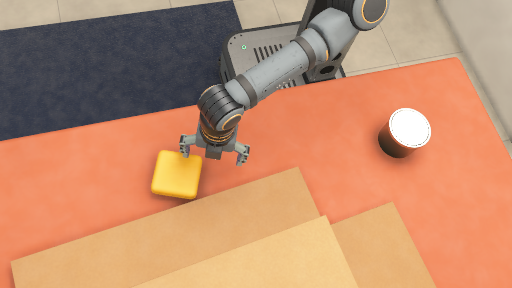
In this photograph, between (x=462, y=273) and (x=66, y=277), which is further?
(x=462, y=273)

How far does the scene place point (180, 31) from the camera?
6.800 feet

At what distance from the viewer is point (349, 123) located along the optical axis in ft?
3.717

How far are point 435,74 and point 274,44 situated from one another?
75.7cm

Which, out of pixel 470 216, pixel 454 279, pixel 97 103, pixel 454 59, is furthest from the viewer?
pixel 97 103

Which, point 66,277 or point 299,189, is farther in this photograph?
point 299,189

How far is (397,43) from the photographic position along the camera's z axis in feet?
7.352

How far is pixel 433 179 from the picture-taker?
110.3 cm

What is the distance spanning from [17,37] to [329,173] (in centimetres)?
158.1

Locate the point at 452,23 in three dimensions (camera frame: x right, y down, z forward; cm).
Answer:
(101.3, -62.1, 231.0)

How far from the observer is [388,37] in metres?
2.248

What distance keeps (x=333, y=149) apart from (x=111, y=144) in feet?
1.721

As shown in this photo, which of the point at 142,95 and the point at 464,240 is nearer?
the point at 464,240

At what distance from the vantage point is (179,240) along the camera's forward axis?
37.16 inches

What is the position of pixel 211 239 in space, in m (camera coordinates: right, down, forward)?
(-0.095, 0.204, 0.955)

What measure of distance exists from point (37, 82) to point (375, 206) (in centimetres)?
150.1

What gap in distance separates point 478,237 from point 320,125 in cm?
45.6

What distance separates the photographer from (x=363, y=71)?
2.143 m

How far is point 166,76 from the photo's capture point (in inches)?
77.48

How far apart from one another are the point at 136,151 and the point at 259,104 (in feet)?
1.046

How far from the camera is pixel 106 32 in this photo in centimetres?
201.4

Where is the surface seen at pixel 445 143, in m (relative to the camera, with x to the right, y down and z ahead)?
(0.486, -0.001, 1.149)

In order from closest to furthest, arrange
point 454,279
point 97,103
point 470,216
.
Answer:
point 454,279 → point 470,216 → point 97,103
